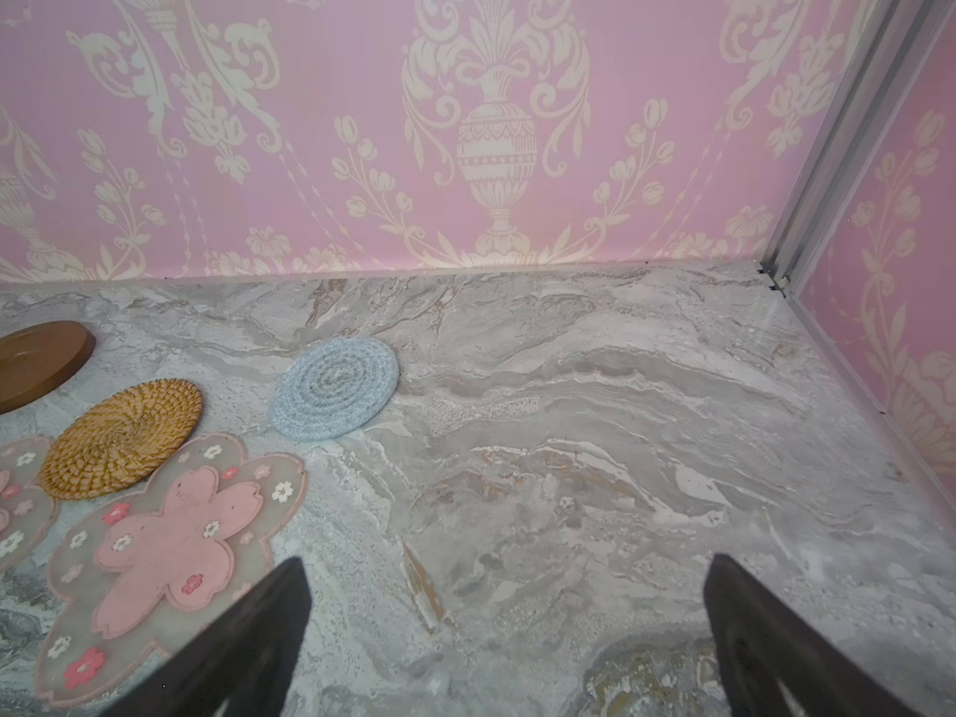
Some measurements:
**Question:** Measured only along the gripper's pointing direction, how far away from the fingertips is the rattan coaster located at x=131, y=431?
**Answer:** 0.195 m

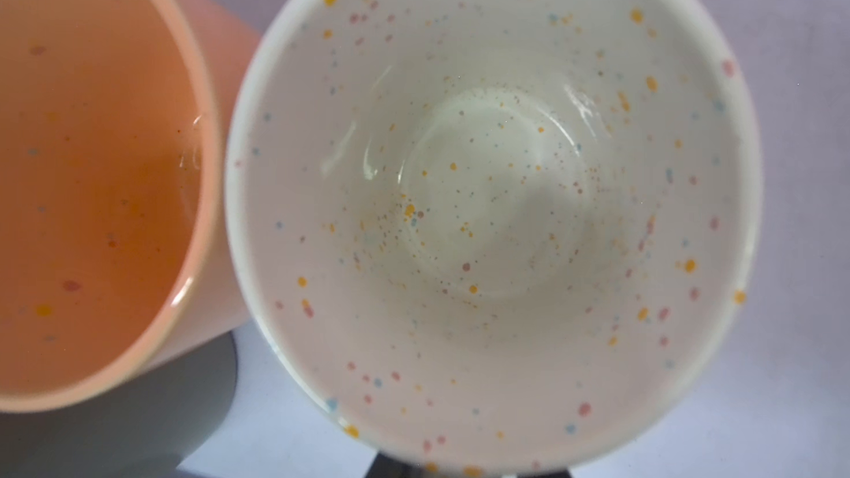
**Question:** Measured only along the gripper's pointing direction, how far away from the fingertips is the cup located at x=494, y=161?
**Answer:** 0.072 m

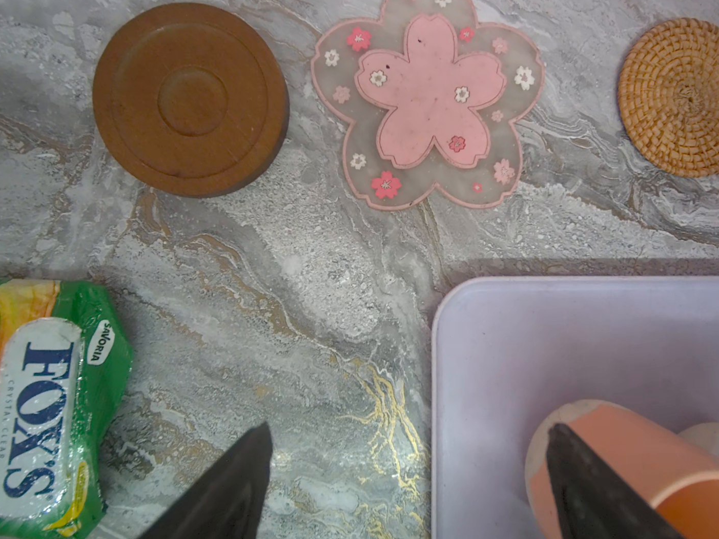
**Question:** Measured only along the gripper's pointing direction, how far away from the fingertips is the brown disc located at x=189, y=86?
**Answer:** 0.166 m

